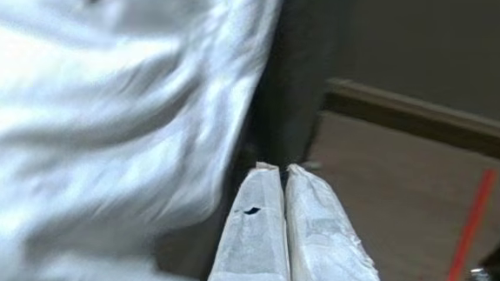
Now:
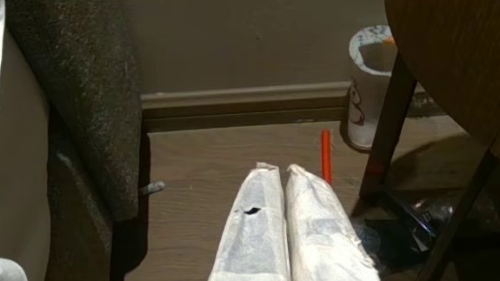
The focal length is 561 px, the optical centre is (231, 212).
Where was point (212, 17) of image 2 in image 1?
[425, 34]
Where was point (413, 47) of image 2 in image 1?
out of view
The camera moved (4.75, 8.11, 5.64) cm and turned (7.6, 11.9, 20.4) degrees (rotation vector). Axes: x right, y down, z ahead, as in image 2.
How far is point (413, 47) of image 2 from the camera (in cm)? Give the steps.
Same point in image 1: out of view, so can't triangulate
Depth by eye ≈ 37.6 cm
